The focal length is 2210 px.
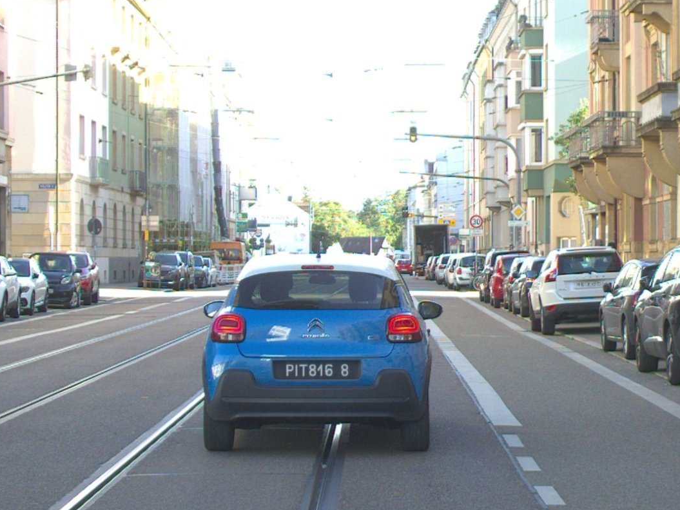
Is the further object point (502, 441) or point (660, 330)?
point (660, 330)

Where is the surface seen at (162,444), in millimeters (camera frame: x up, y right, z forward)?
(-1477, -1393, 17387)

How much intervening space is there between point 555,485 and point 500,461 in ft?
5.19

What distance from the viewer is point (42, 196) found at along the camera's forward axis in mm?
76211

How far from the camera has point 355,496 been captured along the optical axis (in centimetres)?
1383

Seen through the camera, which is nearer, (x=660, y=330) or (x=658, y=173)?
(x=660, y=330)

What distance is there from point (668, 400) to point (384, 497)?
984 centimetres

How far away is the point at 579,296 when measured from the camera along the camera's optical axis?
41.8 meters

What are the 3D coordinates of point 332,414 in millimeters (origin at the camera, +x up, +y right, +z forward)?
(-1119, -50, 15596)

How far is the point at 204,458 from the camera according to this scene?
16.1m

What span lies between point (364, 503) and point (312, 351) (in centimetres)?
245

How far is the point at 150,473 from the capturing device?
15.1 metres

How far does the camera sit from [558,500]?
13.5 m

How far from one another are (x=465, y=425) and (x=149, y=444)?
10.2 ft

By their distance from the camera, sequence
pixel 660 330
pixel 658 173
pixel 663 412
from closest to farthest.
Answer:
pixel 663 412, pixel 660 330, pixel 658 173

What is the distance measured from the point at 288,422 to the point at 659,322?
46.2 feet

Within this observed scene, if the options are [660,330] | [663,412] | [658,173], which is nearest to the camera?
[663,412]

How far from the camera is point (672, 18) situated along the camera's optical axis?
55.5 meters

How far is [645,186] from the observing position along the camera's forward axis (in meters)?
60.9

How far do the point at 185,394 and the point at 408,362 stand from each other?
305 inches

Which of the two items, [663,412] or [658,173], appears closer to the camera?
[663,412]

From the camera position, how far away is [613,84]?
75.6m

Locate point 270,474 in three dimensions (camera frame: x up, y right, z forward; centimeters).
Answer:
(-150, -48, 1520)
